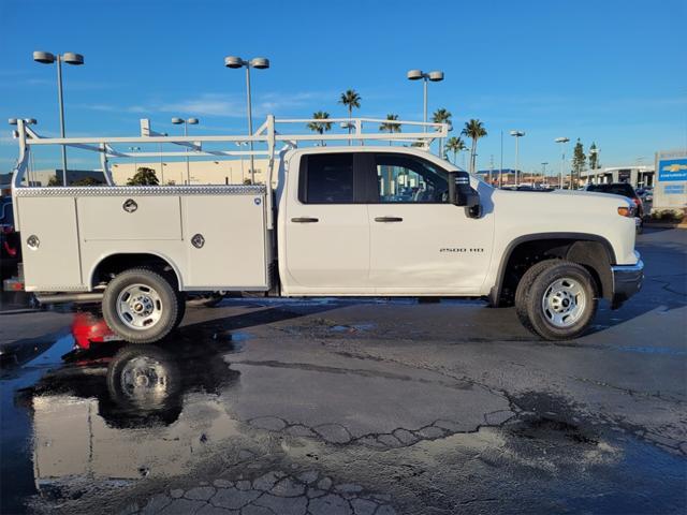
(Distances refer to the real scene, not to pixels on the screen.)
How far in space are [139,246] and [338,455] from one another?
141 inches

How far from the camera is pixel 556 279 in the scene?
6.11 meters

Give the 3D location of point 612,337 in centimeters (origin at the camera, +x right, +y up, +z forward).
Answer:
(326, -97, 649)

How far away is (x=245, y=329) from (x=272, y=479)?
3.87m

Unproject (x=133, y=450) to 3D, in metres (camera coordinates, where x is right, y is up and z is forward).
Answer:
(-1.46, -1.34, 3.73)

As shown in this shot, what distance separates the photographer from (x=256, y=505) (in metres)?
3.03

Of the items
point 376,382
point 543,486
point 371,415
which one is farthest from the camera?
point 376,382

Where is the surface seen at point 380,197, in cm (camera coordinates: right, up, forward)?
(42, 68, 608)

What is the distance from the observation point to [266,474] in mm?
3367

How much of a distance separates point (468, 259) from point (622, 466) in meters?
2.98

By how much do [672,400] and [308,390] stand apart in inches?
123

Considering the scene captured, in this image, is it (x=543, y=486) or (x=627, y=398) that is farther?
(x=627, y=398)

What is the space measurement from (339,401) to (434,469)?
1.30 meters

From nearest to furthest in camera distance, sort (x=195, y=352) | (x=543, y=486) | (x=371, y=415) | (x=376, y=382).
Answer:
1. (x=543, y=486)
2. (x=371, y=415)
3. (x=376, y=382)
4. (x=195, y=352)

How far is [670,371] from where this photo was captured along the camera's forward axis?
17.3ft

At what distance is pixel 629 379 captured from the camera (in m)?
5.05

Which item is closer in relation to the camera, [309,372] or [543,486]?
[543,486]

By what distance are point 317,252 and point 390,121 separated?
1831 millimetres

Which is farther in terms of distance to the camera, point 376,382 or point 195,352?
point 195,352

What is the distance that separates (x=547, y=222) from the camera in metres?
6.04

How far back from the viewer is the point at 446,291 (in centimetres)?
621

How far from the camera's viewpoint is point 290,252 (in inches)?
240

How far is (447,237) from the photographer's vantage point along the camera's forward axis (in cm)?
604
